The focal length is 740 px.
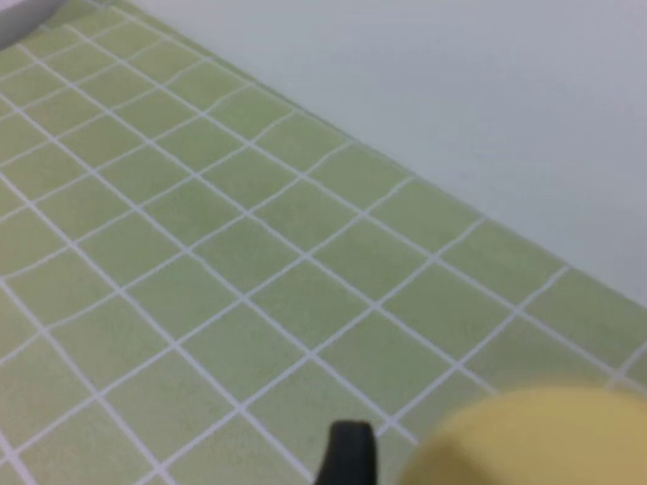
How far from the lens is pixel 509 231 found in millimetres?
376

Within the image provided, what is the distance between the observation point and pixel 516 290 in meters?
0.351

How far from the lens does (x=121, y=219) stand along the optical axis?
40.6 cm

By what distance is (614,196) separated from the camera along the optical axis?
0.312m

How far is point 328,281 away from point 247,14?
0.196m

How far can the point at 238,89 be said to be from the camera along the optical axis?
0.492 m

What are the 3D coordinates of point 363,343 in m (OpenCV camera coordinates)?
(0.018, 0.046, 0.331)

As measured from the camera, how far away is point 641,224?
30.9 centimetres

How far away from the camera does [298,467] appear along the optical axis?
287mm

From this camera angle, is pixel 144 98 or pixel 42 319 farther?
pixel 144 98

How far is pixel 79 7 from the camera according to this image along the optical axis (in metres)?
0.599

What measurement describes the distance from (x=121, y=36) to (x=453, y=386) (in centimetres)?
38.6

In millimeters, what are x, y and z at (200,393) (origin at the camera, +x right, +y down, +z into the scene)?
(-53, 66, 315)

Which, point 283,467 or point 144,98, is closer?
point 283,467

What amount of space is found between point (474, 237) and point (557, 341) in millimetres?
70

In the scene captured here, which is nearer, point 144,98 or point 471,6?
point 471,6

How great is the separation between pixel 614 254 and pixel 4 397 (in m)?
0.276

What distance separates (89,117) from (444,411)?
31.0cm

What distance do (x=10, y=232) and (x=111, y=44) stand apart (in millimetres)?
204

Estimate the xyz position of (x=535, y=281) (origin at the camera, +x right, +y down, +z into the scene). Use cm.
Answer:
(10.0, 1.9, 35.4)

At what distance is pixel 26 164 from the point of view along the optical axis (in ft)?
1.473
